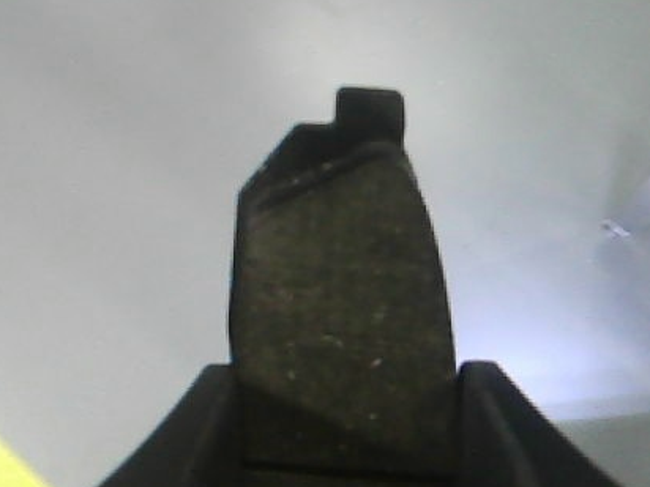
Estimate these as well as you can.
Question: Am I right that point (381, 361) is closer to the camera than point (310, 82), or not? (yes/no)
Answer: Yes.

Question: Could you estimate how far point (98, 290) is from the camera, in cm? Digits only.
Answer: 116.4

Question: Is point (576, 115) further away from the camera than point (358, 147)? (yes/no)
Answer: Yes.

